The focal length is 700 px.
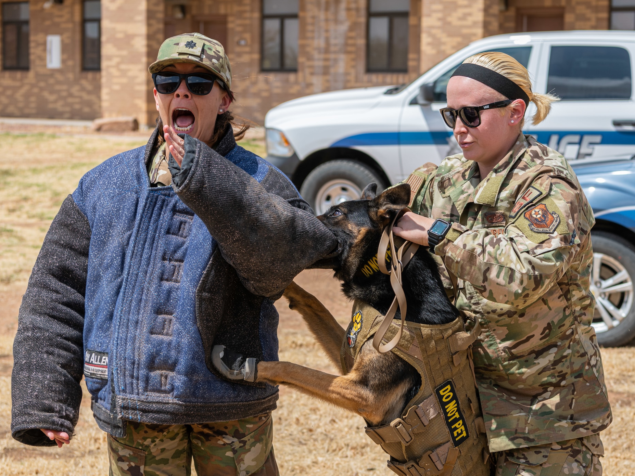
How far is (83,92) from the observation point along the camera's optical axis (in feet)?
73.9

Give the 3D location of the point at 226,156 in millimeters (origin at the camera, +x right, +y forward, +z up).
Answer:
(-293, 2259, 261)

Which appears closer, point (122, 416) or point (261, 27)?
point (122, 416)

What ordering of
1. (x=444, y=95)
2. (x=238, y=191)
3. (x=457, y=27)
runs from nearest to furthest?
(x=238, y=191) < (x=444, y=95) < (x=457, y=27)

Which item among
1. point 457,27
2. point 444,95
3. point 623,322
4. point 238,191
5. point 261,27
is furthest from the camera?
point 261,27

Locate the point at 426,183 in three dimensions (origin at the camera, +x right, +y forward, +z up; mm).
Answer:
(392, 2528, 194)

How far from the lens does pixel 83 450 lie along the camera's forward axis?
158 inches

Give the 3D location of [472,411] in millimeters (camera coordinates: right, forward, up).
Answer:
(515, 2329, -574)

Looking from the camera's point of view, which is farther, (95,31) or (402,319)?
(95,31)

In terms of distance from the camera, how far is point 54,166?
13094 mm

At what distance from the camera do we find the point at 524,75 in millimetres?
2203

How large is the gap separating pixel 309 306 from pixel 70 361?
918mm

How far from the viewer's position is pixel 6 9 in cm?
2368

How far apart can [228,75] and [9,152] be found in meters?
14.1

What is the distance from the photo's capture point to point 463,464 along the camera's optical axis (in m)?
2.29

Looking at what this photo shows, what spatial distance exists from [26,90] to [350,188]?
741 inches

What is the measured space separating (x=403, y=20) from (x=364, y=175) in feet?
42.4

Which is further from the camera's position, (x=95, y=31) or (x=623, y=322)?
(x=95, y=31)

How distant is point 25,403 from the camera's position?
219cm

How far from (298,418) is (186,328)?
2.49 m

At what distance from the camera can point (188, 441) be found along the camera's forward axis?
89.6 inches

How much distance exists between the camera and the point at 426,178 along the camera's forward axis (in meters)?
2.54

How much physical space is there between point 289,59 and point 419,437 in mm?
19134
